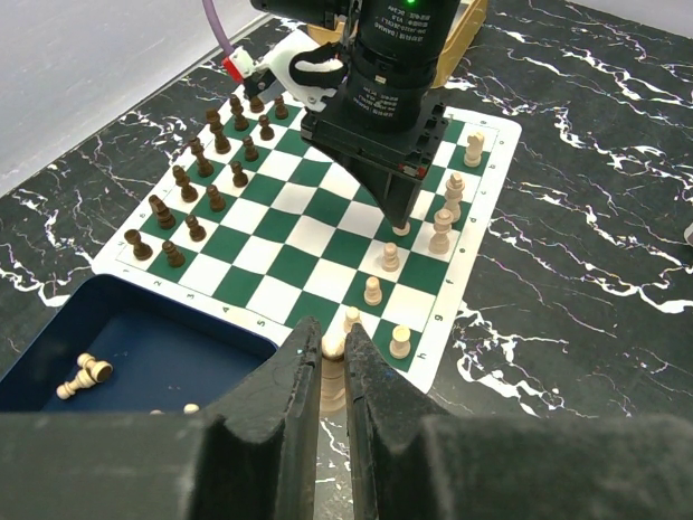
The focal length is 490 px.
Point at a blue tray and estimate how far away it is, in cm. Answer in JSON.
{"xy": [179, 355], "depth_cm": 40.0}
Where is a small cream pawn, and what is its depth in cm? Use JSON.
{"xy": [399, 347], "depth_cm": 37.7}
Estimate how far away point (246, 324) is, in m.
0.411
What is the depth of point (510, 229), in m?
0.447
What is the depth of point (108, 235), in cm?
48.0
